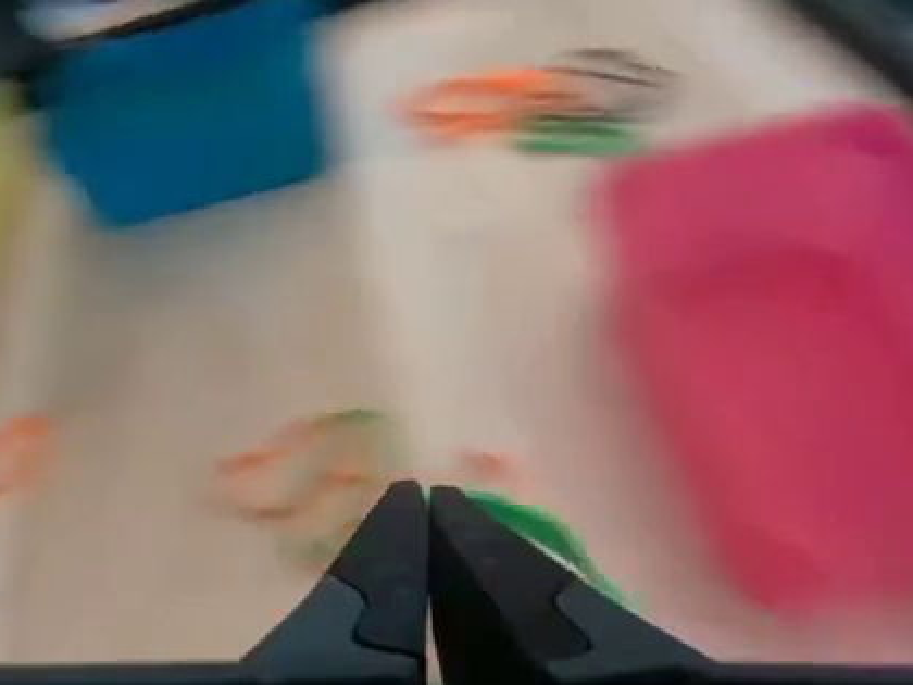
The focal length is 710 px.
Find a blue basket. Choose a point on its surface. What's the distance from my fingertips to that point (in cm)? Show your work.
Where the fingertips would meet: at (432, 515), depth ≈ 10.9 cm
Blue basket: at (183, 127), depth ≈ 41.4 cm
Forward = object depth - fingertip depth = 41.4 - 10.9 = 30.5 cm
Right of the fingertips ≈ -11.6 cm
Down from the fingertips ≈ -17.6 cm
Straight-line distance = √(forward² + right² + down²) = √(30.5² + (-11.6)² + (-17.6)²) = 37.1 cm
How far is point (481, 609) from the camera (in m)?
0.07
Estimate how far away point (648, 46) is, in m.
0.46
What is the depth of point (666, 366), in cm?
31.2
